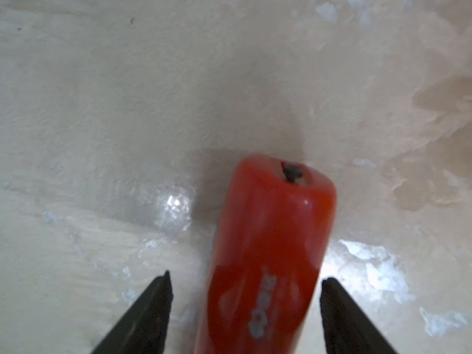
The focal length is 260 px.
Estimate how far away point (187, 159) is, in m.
0.10
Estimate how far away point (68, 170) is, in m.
0.11
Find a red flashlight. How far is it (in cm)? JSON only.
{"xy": [274, 231], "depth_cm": 7.4}
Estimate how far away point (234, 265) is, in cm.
8.0
